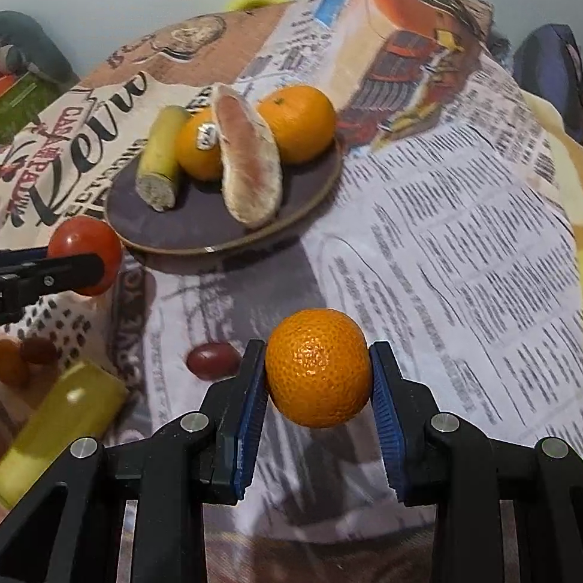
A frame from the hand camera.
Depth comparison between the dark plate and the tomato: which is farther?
dark plate
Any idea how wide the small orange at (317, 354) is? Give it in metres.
0.031
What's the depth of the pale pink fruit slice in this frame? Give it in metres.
0.239
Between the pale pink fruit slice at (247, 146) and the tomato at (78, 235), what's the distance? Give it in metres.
0.124
